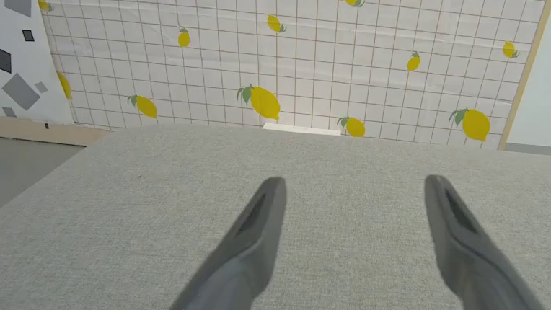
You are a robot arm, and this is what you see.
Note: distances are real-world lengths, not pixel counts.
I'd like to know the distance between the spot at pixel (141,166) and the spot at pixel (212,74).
~63.8cm

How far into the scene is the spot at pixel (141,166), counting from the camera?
About 42.2cm from the camera.

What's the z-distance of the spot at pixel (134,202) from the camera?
36.3cm or so.

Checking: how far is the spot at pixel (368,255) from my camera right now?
I'd say 27.8cm.

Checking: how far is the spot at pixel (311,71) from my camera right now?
The depth is 95.2cm.

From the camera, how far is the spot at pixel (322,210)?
Close to 33.4cm.

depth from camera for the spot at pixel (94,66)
Approximately 107.5cm.

